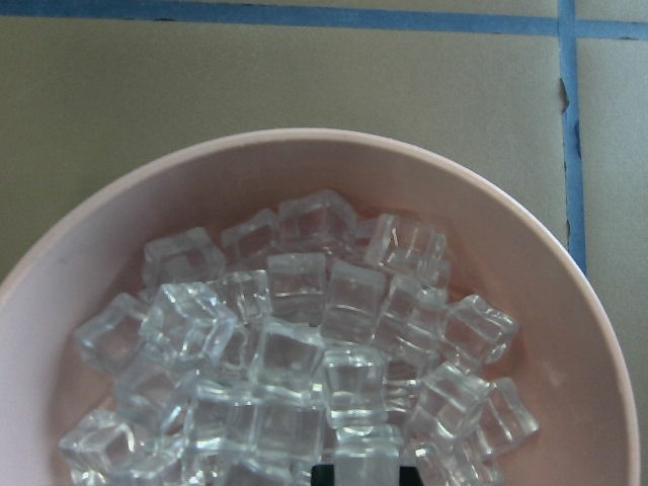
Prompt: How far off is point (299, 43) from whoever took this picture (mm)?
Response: 236 mm

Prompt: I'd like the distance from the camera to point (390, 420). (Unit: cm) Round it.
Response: 18 cm

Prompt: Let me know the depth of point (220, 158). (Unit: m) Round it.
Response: 0.14 m

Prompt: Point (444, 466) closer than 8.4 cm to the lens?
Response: No

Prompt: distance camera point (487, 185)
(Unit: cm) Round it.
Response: 14 cm

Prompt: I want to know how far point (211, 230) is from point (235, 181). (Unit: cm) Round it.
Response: 4 cm

